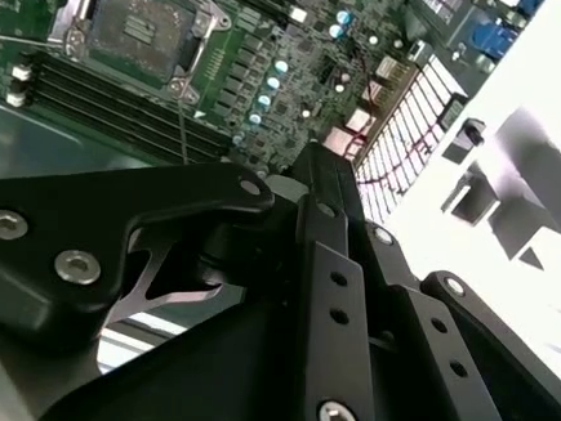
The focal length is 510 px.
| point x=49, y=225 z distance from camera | 80 millimeters |
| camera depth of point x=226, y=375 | 74 millimeters |
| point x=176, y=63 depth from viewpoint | 338 millimeters |
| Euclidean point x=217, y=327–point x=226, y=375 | 10 millimeters |
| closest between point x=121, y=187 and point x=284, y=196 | point x=121, y=187 |
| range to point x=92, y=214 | 87 millimeters |
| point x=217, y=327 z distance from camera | 82 millimeters |
